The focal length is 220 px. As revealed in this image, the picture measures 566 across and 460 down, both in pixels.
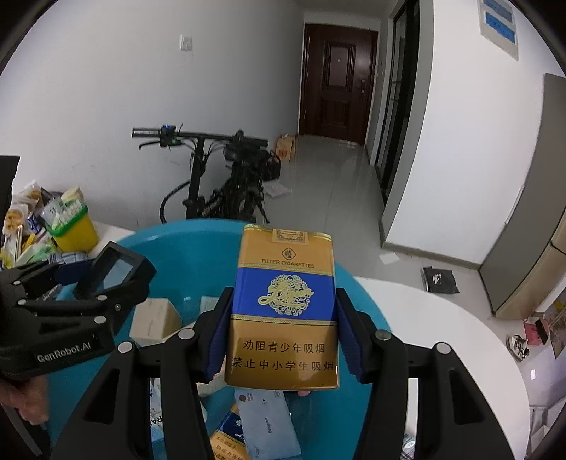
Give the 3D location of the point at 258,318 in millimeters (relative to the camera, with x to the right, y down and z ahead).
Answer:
(-11, 38, 97)

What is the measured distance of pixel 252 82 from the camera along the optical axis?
5.138 feet

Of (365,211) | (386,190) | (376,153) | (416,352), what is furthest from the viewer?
(376,153)

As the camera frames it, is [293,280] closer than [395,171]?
Yes

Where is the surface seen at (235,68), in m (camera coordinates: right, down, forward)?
(-0.346, -1.251, 1.242)

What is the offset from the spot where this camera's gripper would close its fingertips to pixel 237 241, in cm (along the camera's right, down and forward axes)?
(-5.1, -3.1, 11.7)

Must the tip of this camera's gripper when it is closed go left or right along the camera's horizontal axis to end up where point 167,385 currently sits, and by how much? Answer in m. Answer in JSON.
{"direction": "left", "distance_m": 0.035}

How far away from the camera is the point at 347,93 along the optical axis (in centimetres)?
294.7

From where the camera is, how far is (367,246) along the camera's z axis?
58.51 inches

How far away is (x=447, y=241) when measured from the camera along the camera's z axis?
1259 mm

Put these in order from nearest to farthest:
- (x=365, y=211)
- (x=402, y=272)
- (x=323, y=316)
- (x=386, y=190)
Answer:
1. (x=323, y=316)
2. (x=402, y=272)
3. (x=365, y=211)
4. (x=386, y=190)

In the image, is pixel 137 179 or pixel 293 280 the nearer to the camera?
pixel 293 280

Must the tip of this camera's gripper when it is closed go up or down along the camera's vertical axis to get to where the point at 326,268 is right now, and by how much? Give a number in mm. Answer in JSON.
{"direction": "up", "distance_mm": 19}

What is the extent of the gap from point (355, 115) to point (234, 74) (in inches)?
103.39

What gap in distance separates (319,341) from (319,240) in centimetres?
5.5

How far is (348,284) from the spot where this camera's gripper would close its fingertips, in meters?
0.087

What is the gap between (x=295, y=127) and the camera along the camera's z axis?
336.4 cm

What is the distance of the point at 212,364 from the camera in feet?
0.224

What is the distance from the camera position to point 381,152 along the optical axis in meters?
2.419

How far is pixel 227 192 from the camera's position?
1.106 m

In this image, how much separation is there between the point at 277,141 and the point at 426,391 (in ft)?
9.440

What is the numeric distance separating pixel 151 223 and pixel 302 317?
108.7 cm

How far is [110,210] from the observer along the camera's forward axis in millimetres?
688

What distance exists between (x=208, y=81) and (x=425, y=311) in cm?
148.4

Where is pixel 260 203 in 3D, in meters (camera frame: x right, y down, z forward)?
(-0.159, -0.244, 1.593)

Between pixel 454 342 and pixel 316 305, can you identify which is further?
pixel 454 342

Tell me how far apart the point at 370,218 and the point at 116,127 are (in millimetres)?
1853
